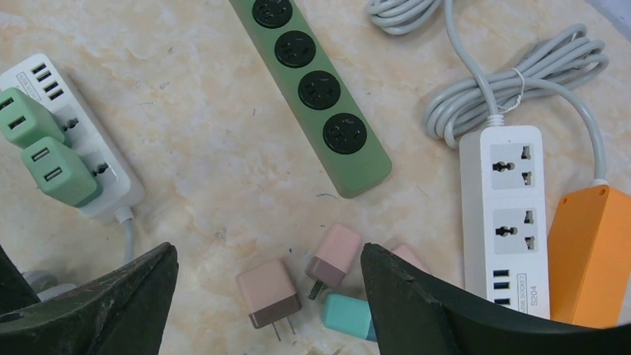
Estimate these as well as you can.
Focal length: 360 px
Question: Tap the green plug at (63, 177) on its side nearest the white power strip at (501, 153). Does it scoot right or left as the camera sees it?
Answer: Left

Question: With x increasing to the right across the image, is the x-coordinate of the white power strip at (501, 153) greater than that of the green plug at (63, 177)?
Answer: Yes

